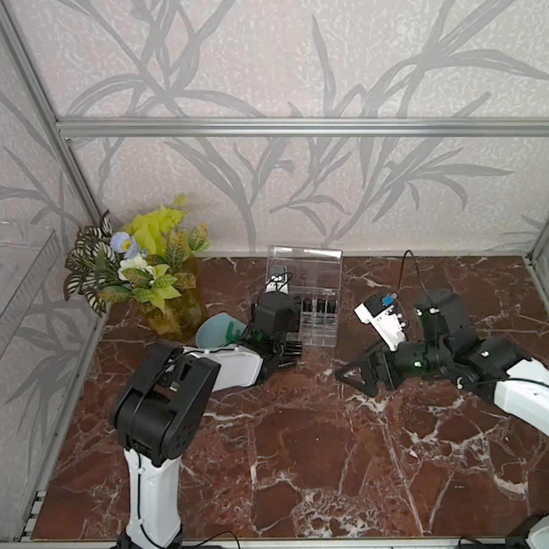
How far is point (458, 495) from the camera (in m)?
0.835
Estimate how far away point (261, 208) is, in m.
1.157
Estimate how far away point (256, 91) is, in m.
0.928
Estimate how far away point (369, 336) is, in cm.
106.0
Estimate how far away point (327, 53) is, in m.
0.873
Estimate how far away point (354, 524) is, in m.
0.798
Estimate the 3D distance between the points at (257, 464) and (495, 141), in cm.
88.2
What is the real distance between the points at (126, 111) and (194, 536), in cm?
86.4
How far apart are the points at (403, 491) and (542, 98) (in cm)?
86.2
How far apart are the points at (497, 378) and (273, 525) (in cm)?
50.2
